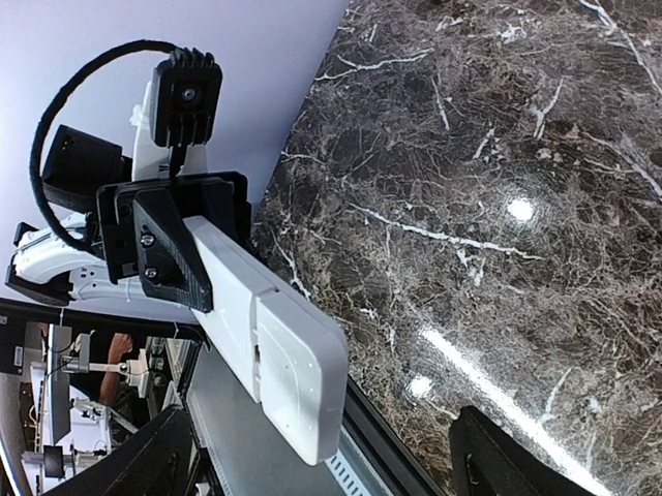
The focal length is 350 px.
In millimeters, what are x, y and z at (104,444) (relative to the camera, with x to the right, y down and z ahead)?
(-2127, 1930, 2673)

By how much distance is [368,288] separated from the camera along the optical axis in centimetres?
43.5

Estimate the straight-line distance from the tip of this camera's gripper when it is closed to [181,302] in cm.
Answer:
11.0

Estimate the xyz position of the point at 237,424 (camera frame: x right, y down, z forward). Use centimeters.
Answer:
(-16.8, 35.2, 63.9)

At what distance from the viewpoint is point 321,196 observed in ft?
1.79

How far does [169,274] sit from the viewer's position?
0.19 metres

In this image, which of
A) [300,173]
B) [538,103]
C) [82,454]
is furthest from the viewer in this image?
[82,454]

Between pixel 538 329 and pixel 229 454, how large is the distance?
26.01 inches

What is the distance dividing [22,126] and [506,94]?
0.75m

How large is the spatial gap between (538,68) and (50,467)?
3.84m

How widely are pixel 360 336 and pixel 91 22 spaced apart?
67.6cm

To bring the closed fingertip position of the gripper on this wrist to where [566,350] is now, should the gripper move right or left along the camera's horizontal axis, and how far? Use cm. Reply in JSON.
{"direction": "right", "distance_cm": 20.1}

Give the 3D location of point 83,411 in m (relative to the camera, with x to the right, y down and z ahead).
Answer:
(-2.509, 1.720, 2.887)

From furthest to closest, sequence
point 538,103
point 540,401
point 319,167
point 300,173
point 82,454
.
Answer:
point 82,454, point 300,173, point 319,167, point 538,103, point 540,401

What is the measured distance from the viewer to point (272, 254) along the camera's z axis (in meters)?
0.64

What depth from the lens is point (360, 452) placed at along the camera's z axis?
1.270 feet

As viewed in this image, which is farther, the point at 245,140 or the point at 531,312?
the point at 245,140

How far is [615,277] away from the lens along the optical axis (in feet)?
0.70

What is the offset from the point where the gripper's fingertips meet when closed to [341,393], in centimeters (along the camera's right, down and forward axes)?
(0.6, -1.0, 0.3)

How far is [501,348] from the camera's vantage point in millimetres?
285

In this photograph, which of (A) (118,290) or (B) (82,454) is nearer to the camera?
(A) (118,290)

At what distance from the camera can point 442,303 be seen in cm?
34.6

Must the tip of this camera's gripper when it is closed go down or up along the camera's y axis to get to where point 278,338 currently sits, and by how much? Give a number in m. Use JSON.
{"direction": "up", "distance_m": 0.024}

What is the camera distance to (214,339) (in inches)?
6.49

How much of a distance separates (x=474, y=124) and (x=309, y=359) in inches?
13.56

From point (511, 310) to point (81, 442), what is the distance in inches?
152.33

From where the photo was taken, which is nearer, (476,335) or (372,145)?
(476,335)
